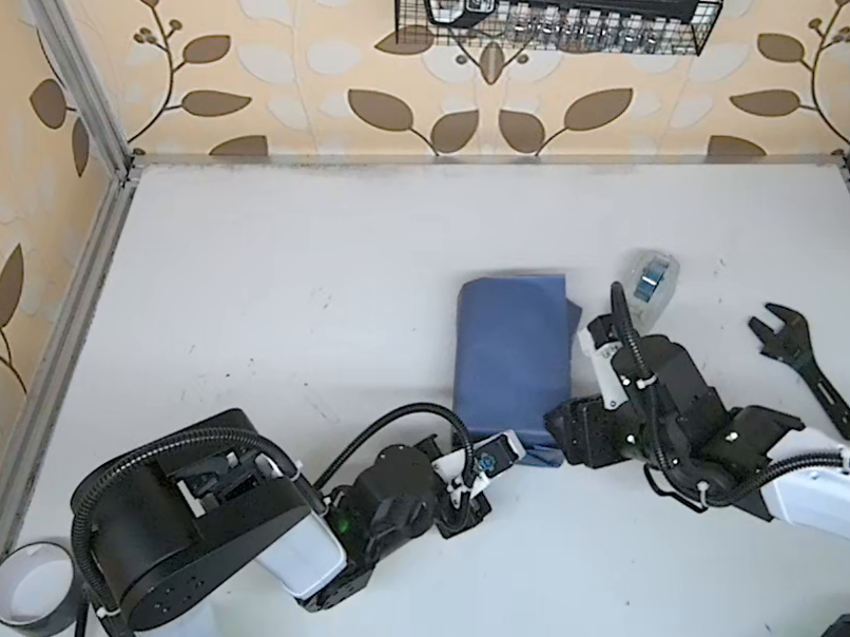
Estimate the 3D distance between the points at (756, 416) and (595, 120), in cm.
64.5
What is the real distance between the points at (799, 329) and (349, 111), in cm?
71.0
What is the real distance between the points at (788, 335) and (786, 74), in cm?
38.9
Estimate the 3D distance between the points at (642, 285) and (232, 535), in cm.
68.3
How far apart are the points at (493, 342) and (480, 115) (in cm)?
40.8
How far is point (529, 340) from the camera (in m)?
0.94
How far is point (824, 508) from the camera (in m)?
0.56
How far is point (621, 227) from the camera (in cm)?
114.1
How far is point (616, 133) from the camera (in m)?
1.22
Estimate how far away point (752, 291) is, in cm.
107.5
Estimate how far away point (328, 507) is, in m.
0.74
